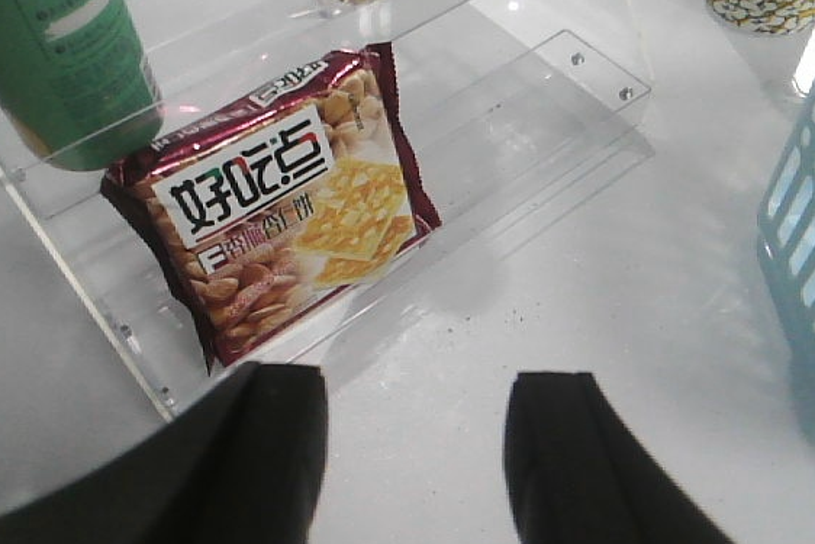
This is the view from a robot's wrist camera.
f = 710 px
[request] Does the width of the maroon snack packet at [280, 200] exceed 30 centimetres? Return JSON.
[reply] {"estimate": false}
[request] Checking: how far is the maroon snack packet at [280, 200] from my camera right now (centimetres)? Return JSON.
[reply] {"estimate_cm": 33.1}
